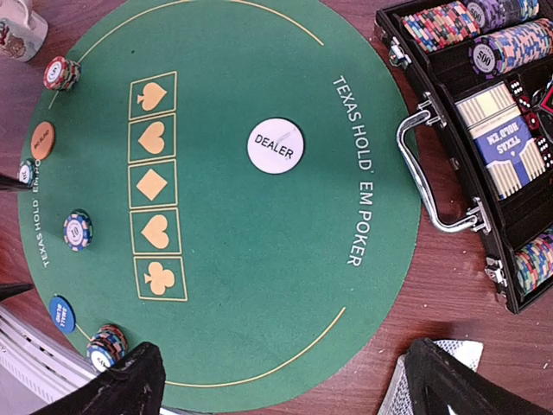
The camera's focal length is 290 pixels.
**How far are the tips of the gripper jaws from the case near (530, 216)?
[A] 13.9 cm
[B] 26.9 cm**
[B]

